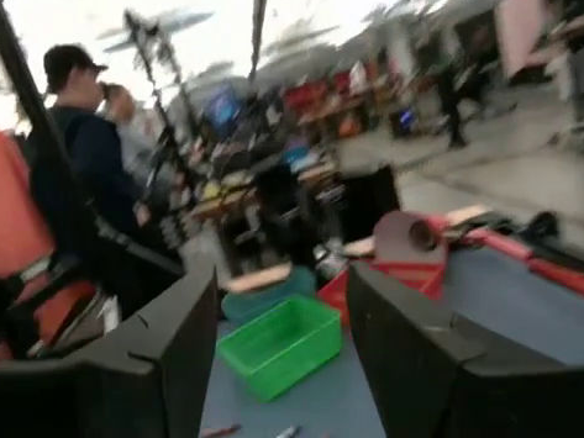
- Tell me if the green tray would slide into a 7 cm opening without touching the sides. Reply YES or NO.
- NO
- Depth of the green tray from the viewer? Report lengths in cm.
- Its depth is about 62.4 cm.
